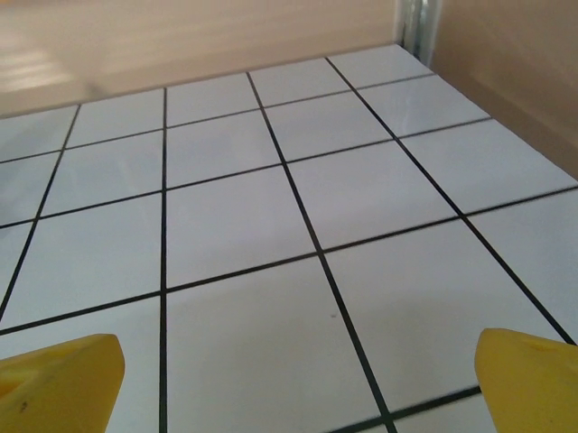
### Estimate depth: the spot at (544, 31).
0.307 m

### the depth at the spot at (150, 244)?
0.247 m

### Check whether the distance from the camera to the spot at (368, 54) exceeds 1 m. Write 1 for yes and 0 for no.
0

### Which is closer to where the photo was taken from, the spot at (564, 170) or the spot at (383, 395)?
the spot at (383, 395)

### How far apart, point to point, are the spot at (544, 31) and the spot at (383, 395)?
0.335 m

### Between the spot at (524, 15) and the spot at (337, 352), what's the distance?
0.349 m

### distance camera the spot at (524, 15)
0.324 m

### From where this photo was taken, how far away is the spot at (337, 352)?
0.182 m

